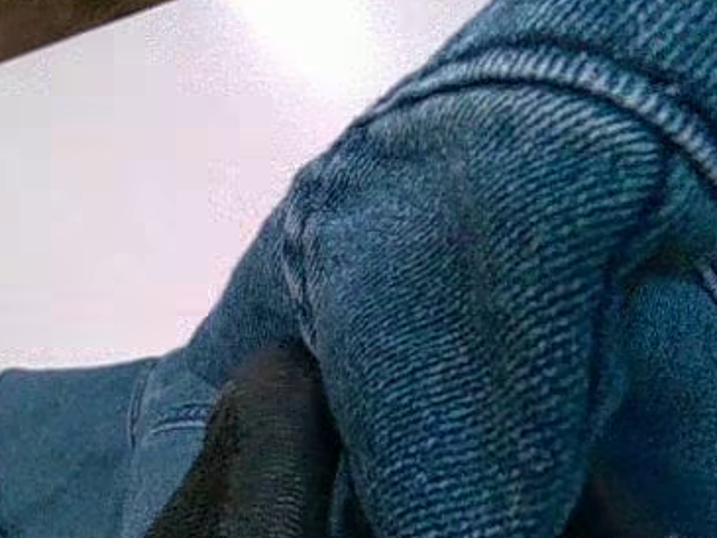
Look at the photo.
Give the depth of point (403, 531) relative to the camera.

Approximately 58mm.

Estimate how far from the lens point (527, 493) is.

Approximately 57mm.

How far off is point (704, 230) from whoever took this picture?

Approximately 69mm.

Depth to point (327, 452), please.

Approximately 66mm.

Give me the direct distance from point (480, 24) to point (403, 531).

Approximately 46mm.

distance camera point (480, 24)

Approximately 75mm.

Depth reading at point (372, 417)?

Approximately 62mm.

